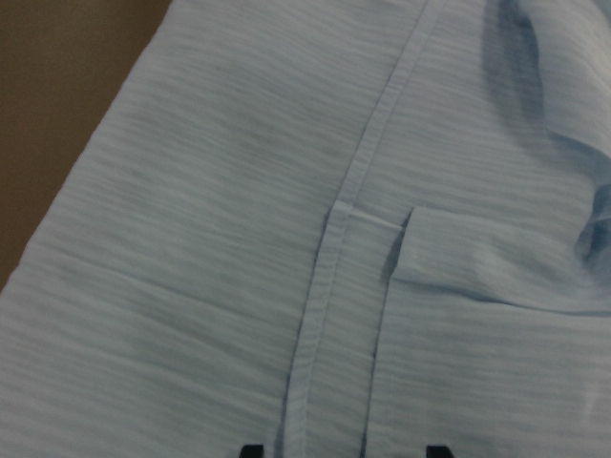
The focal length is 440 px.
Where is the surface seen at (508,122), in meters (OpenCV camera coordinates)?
(0.091, -0.048, 0.200)

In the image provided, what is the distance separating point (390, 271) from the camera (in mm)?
177

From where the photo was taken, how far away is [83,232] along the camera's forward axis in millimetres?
176

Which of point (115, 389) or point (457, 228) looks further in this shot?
point (457, 228)

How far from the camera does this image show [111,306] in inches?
6.52

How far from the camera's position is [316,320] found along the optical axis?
16.8 cm

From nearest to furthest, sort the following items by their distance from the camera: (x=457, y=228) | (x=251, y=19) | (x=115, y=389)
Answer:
1. (x=115, y=389)
2. (x=457, y=228)
3. (x=251, y=19)

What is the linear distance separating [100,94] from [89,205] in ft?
0.185

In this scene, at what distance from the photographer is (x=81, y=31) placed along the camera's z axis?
0.211 m

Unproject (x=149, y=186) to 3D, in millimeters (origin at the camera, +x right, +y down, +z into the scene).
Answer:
(-65, -17, 182)

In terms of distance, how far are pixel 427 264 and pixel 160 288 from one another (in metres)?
0.104

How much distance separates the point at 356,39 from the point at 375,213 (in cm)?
8.8

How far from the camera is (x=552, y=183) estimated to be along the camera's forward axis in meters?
0.189

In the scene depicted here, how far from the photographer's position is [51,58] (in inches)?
8.11

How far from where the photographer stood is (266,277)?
0.173 m

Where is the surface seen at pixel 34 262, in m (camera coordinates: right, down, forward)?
(-0.106, 0.014, 0.172)

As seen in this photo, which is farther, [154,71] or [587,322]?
[154,71]

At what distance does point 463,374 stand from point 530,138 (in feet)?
0.356

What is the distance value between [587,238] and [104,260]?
197mm

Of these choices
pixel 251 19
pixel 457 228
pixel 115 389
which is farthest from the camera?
pixel 251 19

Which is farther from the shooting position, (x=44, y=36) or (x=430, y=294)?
(x=44, y=36)

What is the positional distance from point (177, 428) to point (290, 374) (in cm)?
4.3

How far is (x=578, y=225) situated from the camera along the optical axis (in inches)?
7.19
